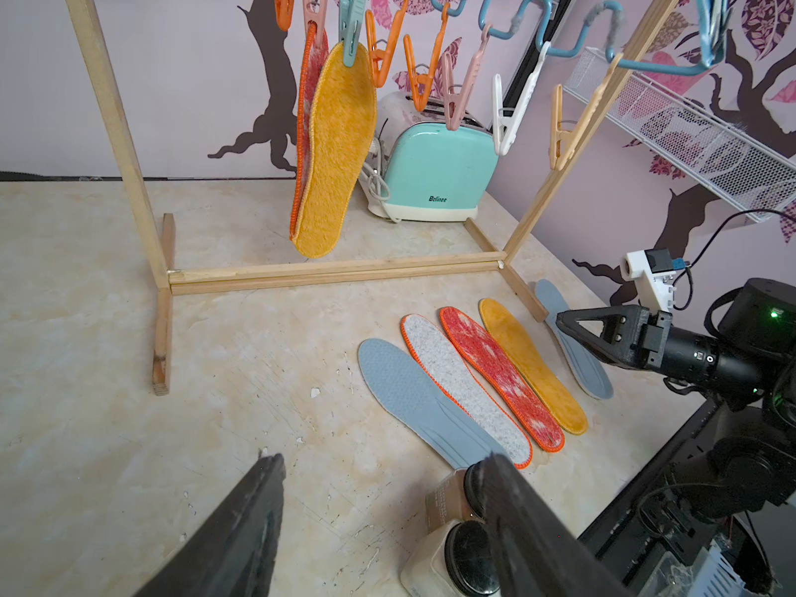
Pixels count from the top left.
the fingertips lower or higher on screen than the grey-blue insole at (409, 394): Lower.
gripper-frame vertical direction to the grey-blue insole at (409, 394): Down.
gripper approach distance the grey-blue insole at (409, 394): 27 cm.
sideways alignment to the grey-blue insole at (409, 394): Right: 4 cm.
